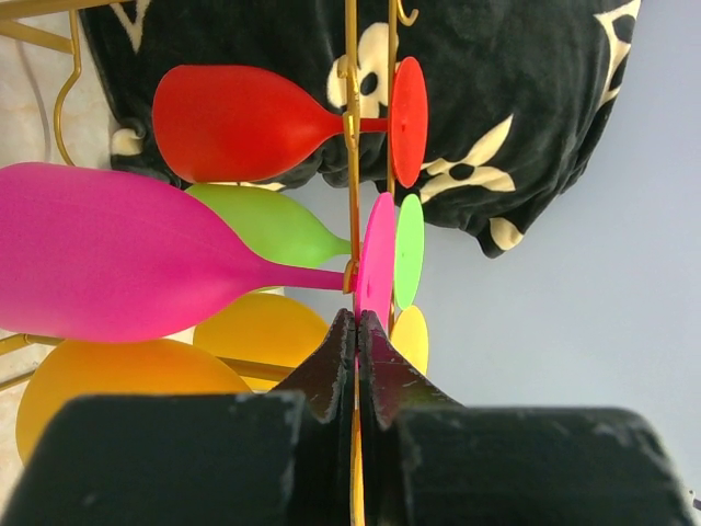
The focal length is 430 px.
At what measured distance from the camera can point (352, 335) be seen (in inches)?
4.62

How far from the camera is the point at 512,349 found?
74.8 cm

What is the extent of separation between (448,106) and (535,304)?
39.4cm

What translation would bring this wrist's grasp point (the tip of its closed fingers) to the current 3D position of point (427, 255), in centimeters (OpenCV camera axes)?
(12.5, -3.3, 60.9)

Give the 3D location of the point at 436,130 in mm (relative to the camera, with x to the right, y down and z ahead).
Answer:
(93, -153, 494)

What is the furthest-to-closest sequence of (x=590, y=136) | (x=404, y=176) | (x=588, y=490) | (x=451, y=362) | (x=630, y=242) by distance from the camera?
(x=451, y=362), (x=630, y=242), (x=590, y=136), (x=404, y=176), (x=588, y=490)

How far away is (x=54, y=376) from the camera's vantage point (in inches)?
7.81

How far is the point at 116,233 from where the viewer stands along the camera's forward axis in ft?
0.557

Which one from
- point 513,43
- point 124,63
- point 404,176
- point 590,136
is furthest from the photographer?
point 590,136

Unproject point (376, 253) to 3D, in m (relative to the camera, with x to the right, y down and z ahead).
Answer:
(0.007, -0.004, 0.160)

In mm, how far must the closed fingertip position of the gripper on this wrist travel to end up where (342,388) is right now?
68

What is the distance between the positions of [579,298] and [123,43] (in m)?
0.703

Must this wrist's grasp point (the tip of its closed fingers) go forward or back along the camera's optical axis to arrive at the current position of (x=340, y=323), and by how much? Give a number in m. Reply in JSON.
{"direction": "back", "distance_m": 0.023}

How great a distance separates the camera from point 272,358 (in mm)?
311

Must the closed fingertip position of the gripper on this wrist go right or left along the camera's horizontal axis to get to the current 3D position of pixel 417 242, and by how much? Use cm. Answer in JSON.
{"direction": "right", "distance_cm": 4.3}

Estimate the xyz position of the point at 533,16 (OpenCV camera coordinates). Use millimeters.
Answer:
(192, -266, 457)

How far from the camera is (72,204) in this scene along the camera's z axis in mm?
172

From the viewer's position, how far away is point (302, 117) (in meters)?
0.279

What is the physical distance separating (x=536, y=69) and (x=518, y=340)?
446 millimetres

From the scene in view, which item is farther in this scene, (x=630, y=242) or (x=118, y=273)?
(x=630, y=242)

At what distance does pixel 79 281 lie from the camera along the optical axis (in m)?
0.169

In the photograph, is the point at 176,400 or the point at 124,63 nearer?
the point at 176,400

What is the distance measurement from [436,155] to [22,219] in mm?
440

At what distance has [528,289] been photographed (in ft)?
2.338

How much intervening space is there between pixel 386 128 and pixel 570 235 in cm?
51.6

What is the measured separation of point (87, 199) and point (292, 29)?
0.307m

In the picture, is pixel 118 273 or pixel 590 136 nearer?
pixel 118 273
